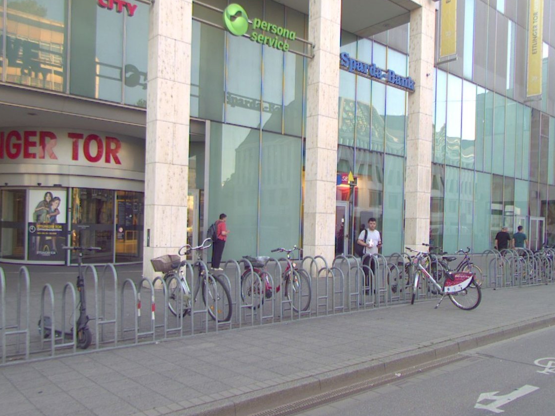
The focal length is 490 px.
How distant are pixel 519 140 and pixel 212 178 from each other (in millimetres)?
22193

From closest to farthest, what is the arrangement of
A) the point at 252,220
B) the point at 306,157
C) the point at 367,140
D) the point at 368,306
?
1. the point at 368,306
2. the point at 306,157
3. the point at 252,220
4. the point at 367,140

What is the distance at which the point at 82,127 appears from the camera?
15.1 meters

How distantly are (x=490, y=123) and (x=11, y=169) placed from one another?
24.0m

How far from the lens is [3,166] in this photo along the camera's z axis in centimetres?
1497

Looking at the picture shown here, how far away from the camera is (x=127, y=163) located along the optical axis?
629 inches

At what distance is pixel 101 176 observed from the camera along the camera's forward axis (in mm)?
15558

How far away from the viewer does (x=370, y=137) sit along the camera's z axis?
2092 cm

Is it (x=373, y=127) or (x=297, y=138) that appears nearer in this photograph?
(x=297, y=138)

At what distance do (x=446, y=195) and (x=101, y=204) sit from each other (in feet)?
53.5

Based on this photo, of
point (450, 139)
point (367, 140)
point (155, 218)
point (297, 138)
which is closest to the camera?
point (155, 218)

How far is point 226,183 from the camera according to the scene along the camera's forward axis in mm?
16082

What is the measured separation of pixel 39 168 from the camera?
14.8 m

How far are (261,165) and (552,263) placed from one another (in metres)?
9.34

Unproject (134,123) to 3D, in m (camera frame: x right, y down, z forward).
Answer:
(-4.22, -2.41, 14.48)

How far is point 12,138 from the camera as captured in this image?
1489 cm

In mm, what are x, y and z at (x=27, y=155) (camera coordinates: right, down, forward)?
(-7601, -1543, 14826)

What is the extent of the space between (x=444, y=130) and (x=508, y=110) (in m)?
6.92

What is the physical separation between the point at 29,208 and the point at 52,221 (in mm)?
784

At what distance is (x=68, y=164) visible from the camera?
1495cm

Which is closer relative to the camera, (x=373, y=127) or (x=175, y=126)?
(x=175, y=126)

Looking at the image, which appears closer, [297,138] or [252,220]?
[252,220]

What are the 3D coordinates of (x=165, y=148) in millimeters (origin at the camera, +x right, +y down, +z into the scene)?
(-2510, -1274, 10983)
